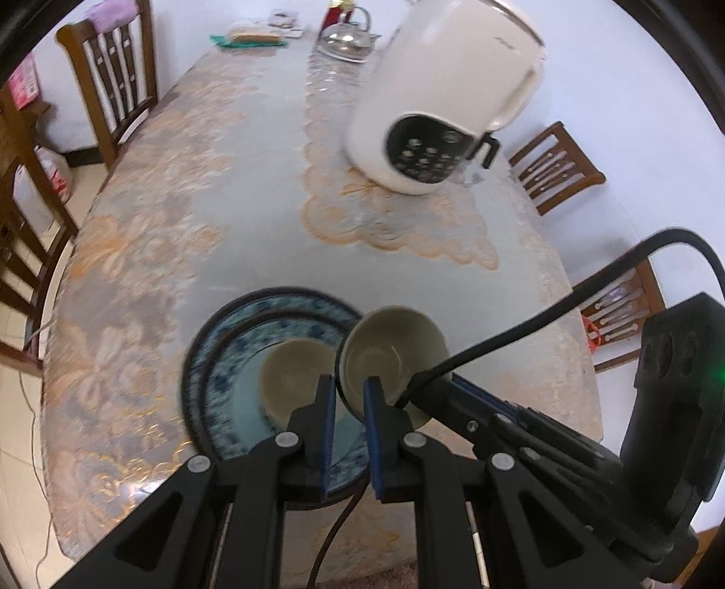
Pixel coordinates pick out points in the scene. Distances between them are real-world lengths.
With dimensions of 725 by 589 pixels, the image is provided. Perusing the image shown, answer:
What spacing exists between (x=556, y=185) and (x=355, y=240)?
3.821 ft

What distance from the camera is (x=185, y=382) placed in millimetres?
166

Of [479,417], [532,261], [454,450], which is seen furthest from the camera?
[532,261]

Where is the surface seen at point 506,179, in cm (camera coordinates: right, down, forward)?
(34.4, -27.6, 58.1)

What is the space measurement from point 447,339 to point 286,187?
248 millimetres

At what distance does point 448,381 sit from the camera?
0.122 meters

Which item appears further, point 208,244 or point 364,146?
point 364,146

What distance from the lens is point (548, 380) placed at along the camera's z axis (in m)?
0.344

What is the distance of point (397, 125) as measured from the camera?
276 mm

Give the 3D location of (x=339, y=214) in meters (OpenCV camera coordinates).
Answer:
(-0.025, -0.091, 0.316)

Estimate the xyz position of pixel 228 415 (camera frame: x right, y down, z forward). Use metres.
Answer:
(-0.093, 0.084, 0.172)

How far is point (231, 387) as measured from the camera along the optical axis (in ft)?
0.597

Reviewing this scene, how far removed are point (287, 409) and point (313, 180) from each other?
0.271 meters

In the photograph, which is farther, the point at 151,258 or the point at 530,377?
the point at 530,377

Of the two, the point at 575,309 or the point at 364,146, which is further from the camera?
the point at 575,309

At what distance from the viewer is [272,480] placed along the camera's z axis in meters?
0.059

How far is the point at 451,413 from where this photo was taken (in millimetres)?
109

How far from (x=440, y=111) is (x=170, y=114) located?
0.381m

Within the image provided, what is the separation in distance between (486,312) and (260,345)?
274mm

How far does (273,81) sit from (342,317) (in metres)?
0.492

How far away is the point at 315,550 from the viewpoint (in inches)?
6.22

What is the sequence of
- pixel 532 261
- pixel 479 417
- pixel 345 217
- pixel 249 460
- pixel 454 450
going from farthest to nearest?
pixel 532 261 > pixel 345 217 > pixel 454 450 > pixel 479 417 > pixel 249 460

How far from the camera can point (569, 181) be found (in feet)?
2.994
